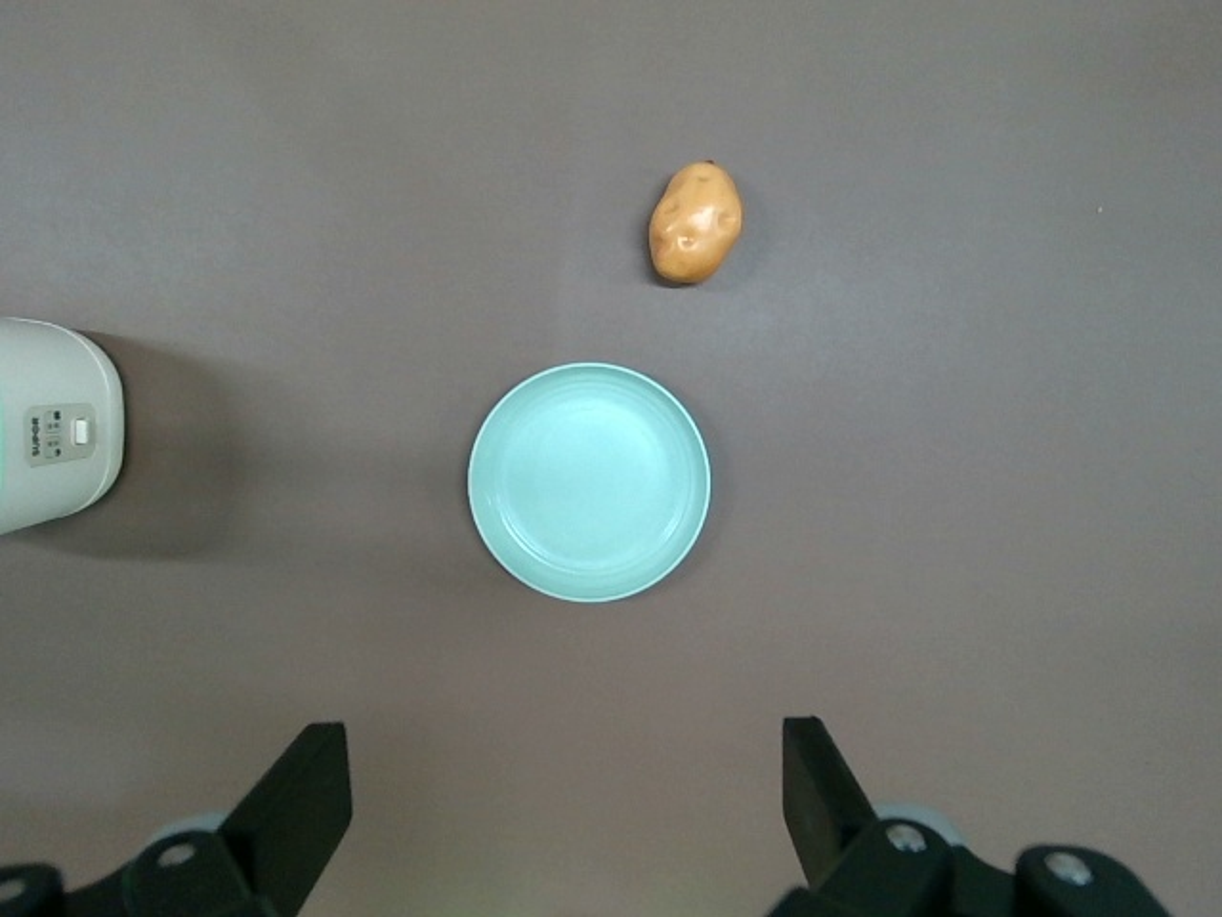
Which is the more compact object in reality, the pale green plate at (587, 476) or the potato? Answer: potato
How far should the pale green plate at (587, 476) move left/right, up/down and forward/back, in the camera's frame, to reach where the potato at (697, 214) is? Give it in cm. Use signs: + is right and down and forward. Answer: [8.6, -19.7, -6.5]
